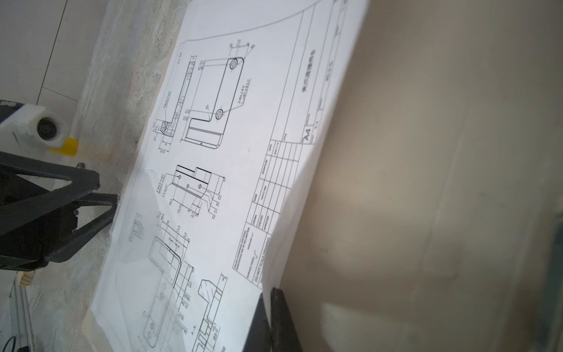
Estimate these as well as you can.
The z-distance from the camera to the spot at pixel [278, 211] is 10 cm.
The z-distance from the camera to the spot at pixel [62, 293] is 28 cm.
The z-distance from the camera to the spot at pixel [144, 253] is 18 cm.
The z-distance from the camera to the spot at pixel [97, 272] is 23 cm.
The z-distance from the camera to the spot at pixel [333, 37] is 9 cm.
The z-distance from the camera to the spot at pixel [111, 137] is 27 cm.
